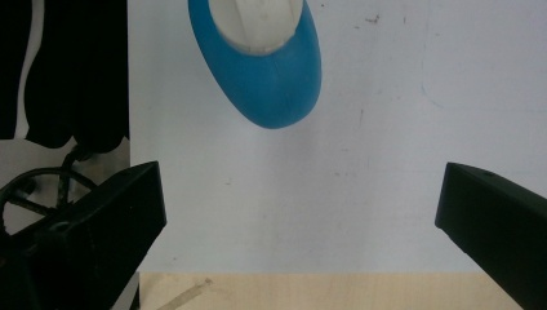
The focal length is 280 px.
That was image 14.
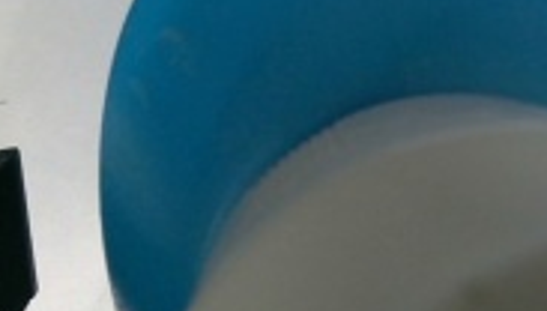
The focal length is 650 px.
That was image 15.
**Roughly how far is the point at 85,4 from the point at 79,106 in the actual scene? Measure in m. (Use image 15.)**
Roughly 0.033 m

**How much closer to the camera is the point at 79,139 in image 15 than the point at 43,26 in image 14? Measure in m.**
0.104 m

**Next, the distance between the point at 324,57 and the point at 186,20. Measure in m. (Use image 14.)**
Roughly 0.139 m

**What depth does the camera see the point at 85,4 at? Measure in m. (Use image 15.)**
Roughly 0.209 m

